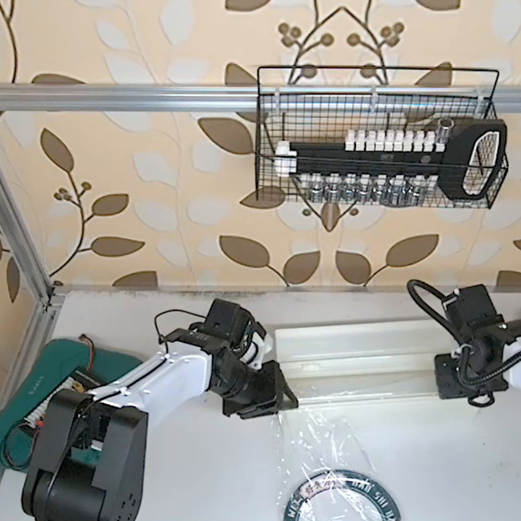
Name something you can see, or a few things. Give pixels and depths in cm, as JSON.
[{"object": "black socket set holder", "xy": [463, 160], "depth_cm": 85.5}]
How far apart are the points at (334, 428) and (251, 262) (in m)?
0.423
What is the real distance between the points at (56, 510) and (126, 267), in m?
0.773
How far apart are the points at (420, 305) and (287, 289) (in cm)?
49.8
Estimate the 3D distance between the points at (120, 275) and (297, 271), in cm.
37.1
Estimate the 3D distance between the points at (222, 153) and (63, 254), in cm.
41.3
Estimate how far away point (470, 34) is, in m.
0.877
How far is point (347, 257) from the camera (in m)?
1.201
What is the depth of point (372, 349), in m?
1.023
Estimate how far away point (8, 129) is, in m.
1.002
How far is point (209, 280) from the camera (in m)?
1.252
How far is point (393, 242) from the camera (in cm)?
117.9
